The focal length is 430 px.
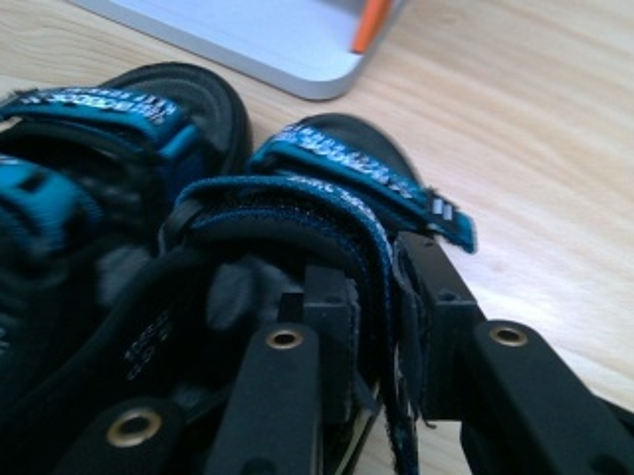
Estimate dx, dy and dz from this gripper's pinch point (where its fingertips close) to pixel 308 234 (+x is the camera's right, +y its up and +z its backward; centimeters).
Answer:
(-1.5, 0.7, 1.8)

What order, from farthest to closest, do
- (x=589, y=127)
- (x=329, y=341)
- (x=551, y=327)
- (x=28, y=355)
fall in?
(x=589, y=127) → (x=551, y=327) → (x=28, y=355) → (x=329, y=341)

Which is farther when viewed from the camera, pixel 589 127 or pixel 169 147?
pixel 589 127

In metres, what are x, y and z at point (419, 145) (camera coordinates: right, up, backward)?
(0.053, 0.048, -0.220)

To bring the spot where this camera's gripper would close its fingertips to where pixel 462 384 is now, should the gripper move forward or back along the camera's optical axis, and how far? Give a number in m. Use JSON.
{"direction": "back", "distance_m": 0.042}

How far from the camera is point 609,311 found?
0.186 metres

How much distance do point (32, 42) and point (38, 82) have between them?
1.20 inches

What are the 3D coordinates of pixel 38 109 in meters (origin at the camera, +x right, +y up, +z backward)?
(-0.090, 0.041, -0.142)

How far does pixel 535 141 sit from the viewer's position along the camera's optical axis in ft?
0.744

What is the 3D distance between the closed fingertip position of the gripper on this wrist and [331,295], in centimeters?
3.4

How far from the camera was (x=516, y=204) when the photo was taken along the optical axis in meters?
0.208

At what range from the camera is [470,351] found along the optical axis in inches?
2.64

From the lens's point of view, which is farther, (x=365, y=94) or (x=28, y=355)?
(x=365, y=94)

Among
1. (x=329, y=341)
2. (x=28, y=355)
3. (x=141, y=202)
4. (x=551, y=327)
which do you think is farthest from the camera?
(x=551, y=327)

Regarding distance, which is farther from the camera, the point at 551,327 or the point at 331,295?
the point at 551,327

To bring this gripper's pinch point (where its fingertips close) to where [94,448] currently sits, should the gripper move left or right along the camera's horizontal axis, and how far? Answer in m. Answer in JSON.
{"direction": "left", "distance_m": 0.040}

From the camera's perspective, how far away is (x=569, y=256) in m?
0.197

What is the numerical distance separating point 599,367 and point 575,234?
63 mm

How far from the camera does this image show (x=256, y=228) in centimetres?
9.5

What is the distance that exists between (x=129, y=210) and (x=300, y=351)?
93 millimetres

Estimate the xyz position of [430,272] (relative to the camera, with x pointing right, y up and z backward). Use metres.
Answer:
(0.023, -0.007, -0.084)

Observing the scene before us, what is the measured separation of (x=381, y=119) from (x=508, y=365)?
18.5 centimetres

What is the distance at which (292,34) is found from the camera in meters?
0.235

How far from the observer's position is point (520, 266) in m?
0.193

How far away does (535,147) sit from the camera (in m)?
0.225

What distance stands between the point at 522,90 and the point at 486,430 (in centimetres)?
23.5

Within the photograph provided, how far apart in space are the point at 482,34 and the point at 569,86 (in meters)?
0.061
